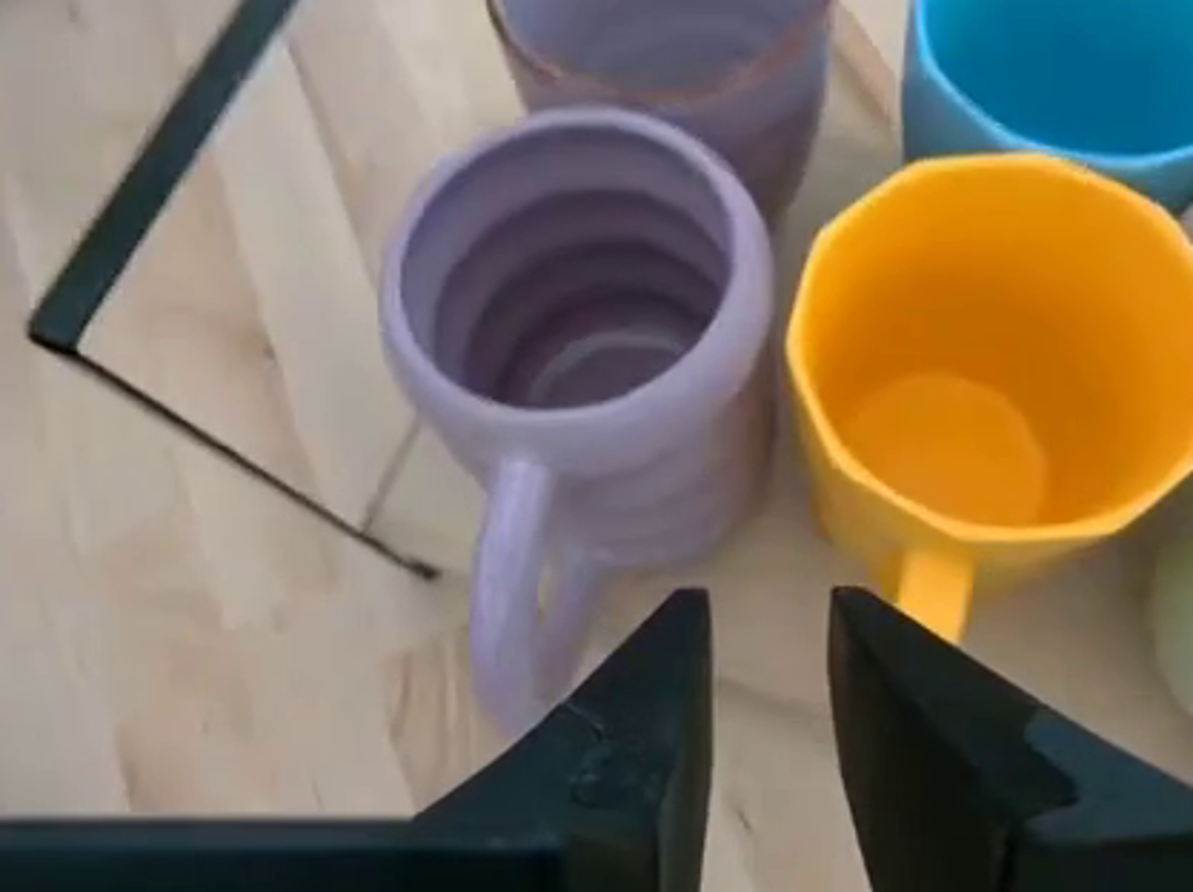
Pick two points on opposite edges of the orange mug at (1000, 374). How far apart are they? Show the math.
Physical size ≈ 9.1 cm
Edge pixels: (874, 190), (1110, 535)
Size in pixels = sqrt((1110 - 874)^2 + (535 - 190)^2) = 418 px
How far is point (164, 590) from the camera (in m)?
0.339
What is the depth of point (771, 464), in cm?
28.8
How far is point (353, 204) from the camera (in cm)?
38.9
